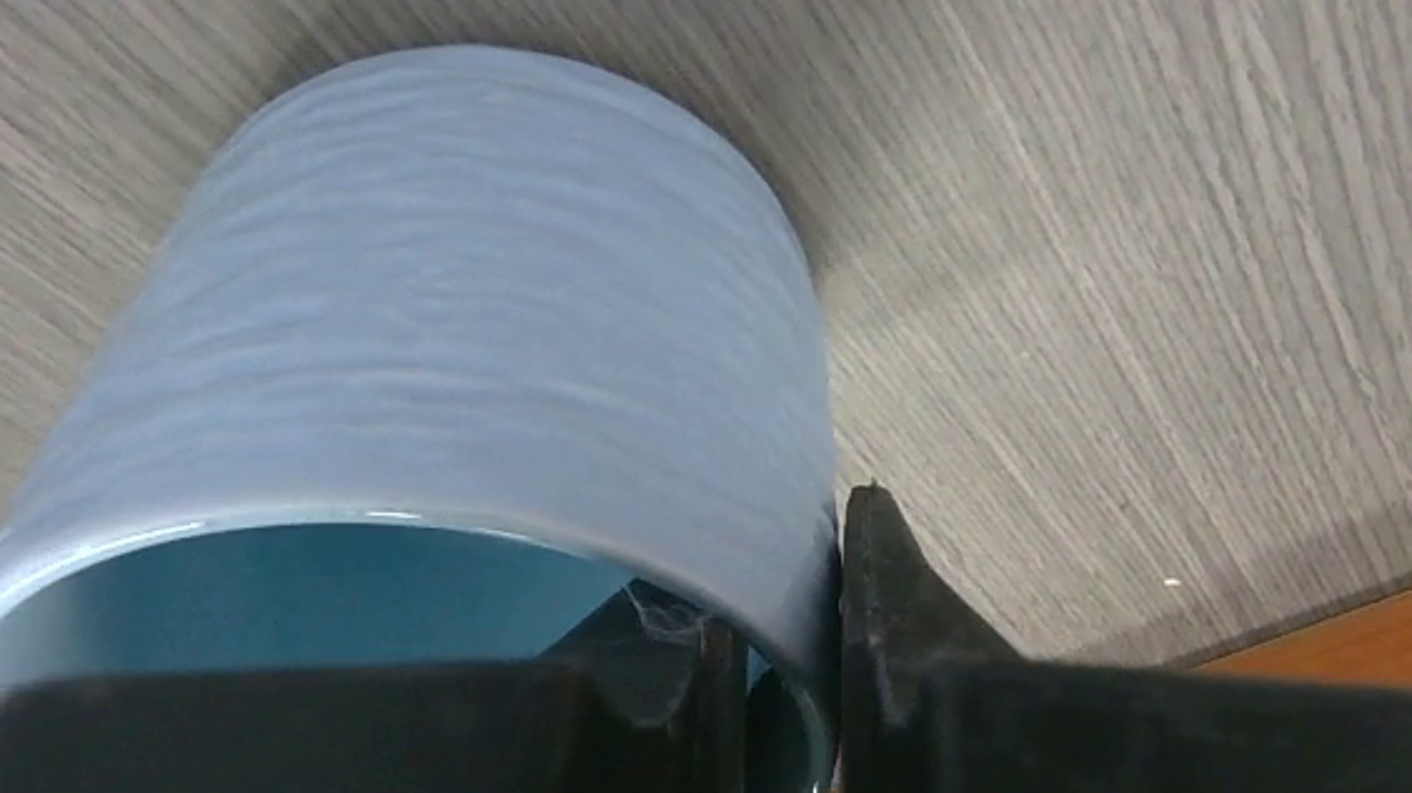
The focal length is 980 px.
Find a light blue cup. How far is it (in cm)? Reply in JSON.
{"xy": [464, 361], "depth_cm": 9.1}
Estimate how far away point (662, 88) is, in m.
0.146
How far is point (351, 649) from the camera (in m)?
0.141
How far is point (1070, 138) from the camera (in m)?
0.153
